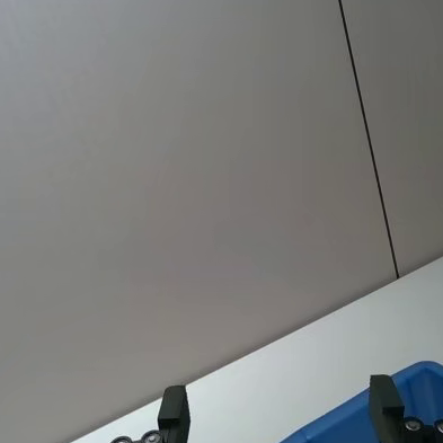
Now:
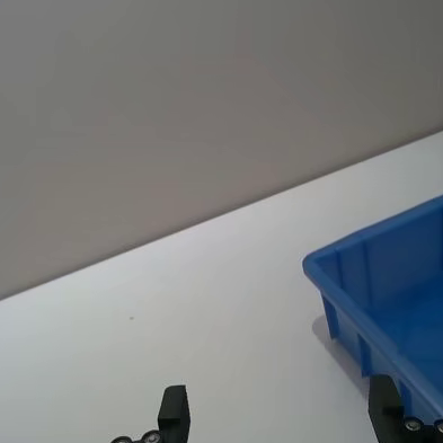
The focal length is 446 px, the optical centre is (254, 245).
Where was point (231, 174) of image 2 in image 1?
[187, 344]
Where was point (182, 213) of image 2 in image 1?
[137, 389]
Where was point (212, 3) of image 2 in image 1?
[159, 193]
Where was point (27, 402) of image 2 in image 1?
out of view
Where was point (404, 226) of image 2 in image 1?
[349, 417]
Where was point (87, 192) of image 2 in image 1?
[36, 378]
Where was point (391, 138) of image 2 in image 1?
[344, 292]
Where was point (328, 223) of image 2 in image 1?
[285, 396]
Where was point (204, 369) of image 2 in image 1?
out of view
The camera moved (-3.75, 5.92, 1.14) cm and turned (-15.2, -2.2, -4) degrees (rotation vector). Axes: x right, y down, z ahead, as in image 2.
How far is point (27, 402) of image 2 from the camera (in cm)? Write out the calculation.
In image 1: out of view, so can't triangulate
Depth by eye ≈ 37.5 cm
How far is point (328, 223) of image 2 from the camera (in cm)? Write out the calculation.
In image 1: (285, 396)
Lens distortion: small
Corrected for the turn = (285, 396) rotated by (15.2, 2.2, 4) degrees = (294, 275)
Shift in y = 275 − 223 = 52 px
Pixels from centre = 275 − 245 = 30 px
Depth = (focal length × move down − pixels from centre × move ahead) / shift = (446 × 5.92 − 30 × 1.14) / 52 = (2640.32 − 34.2) / 52 = 2606.12 / 52 = 50.1 cm
